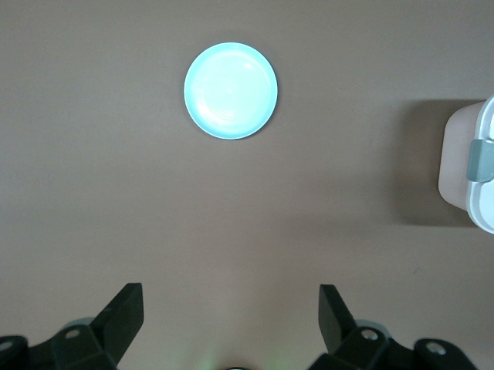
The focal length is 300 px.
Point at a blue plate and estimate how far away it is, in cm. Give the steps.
Location: (230, 86)
Opposite edges: (230, 42), (230, 139)
Span in the image = 139 − 42 = 97 px
Physical span ≈ 18.5 cm
Distance = focal length × physical span / span in the image = 300 × 18.5 / 97 = 57.2 cm
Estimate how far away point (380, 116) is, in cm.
59.7
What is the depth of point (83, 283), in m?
0.692
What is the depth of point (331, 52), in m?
0.583
